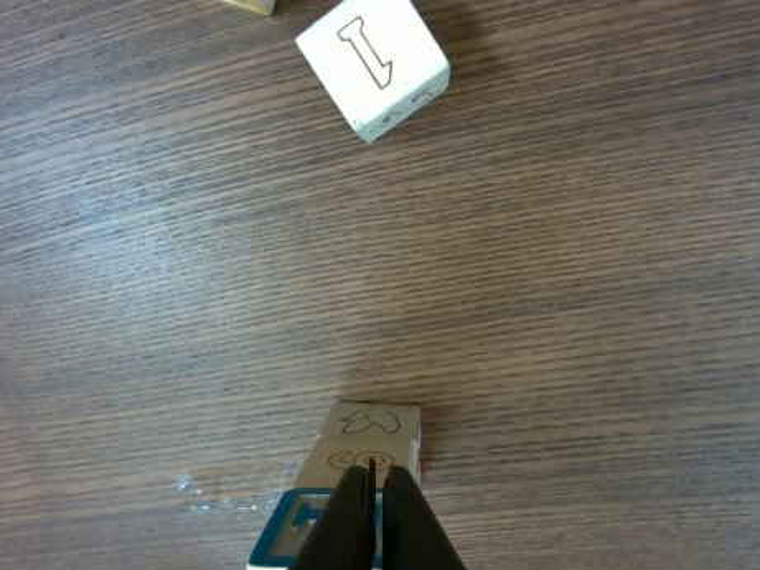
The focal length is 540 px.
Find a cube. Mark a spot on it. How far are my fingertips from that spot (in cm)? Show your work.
Where the fingertips would meet: at (376, 491), depth ≈ 9.5 cm
Cube: at (370, 48), depth ≈ 14.0 cm
Ahead = object depth − fingertip depth = 14.0 − 9.5 = 4.5 cm
Right of the fingertips ≈ -0.2 cm
Down from the fingertips ≈ -9.9 cm
Total distance = √(ahead² + right² + down²) = √(4.5² + (-0.2)² + (-9.9)²) = 10.9 cm
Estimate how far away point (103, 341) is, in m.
0.198
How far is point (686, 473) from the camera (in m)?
0.177
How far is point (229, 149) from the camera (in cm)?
17.9
